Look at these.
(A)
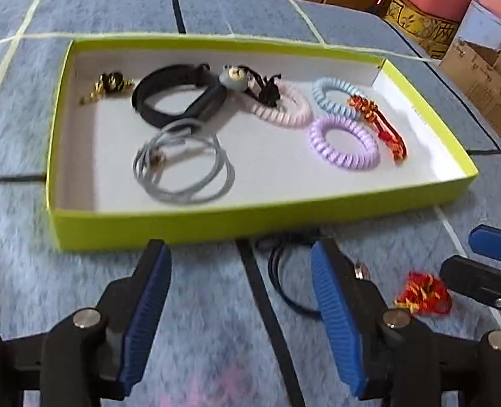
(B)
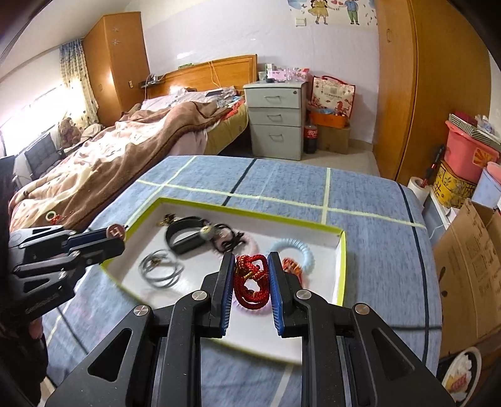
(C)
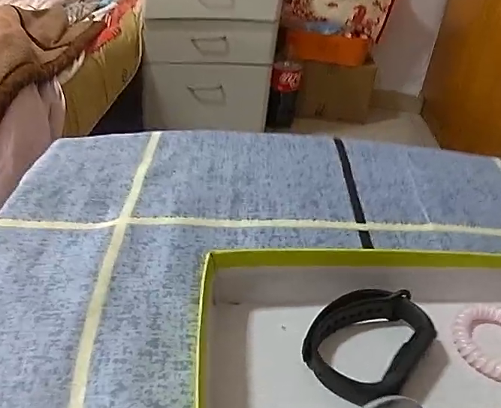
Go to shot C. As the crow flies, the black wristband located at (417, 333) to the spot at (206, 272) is 4.0 inches.
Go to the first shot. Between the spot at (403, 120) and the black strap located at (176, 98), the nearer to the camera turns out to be the black strap located at (176, 98).
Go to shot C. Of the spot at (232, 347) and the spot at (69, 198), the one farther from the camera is the spot at (69, 198).
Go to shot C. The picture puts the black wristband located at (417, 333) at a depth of 7.8 inches.
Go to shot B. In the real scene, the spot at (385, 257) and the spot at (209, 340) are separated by 9.0 inches, point to point.
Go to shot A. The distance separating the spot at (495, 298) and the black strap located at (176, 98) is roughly 9.2 inches.
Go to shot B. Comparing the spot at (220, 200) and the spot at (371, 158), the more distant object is the spot at (371, 158).
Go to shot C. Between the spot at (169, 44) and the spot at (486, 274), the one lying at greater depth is the spot at (169, 44).
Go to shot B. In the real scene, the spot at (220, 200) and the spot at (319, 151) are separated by 55.3 inches, point to point.
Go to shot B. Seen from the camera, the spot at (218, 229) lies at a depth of 9.4 inches.
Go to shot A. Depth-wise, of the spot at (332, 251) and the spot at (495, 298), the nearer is the spot at (332, 251).
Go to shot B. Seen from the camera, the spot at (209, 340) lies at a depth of 6.2 inches.
